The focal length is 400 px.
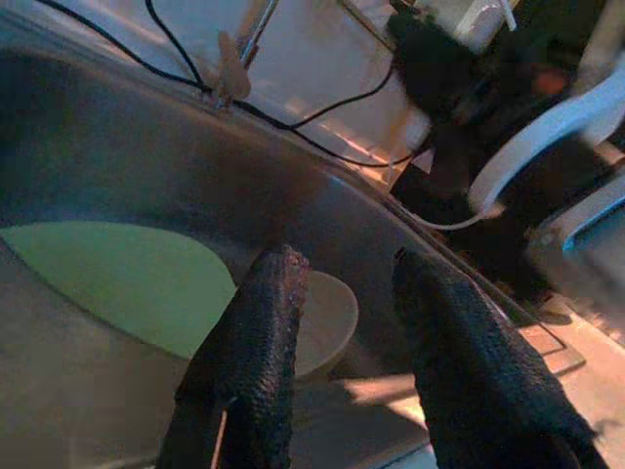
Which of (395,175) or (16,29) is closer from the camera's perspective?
(16,29)

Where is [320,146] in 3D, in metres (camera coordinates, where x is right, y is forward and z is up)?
(0.007, 0.680, 0.152)

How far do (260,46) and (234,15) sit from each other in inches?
2.31

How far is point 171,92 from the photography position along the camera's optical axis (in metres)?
0.435

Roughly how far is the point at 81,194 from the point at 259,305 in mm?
414

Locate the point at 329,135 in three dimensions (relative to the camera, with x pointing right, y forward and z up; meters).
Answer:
(0.023, 0.686, 0.172)

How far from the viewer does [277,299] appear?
75 millimetres

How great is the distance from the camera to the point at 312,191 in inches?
23.00

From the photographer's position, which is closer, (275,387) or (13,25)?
(275,387)

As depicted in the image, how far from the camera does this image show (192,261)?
0.458m

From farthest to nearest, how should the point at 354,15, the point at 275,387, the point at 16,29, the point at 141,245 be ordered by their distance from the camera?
the point at 354,15, the point at 141,245, the point at 16,29, the point at 275,387

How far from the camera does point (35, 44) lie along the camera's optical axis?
328mm

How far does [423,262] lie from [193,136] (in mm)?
419

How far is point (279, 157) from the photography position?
538mm

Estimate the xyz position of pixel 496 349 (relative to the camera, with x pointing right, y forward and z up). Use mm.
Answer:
(29, 63, -19)

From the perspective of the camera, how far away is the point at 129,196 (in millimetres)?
446

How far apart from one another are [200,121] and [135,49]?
110 mm

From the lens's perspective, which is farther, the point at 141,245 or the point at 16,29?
the point at 141,245

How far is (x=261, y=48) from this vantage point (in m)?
0.535

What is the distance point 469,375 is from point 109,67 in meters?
0.435

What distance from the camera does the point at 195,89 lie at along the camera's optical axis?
0.503 metres

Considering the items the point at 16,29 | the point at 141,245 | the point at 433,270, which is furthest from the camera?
the point at 141,245

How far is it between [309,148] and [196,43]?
0.777 feet
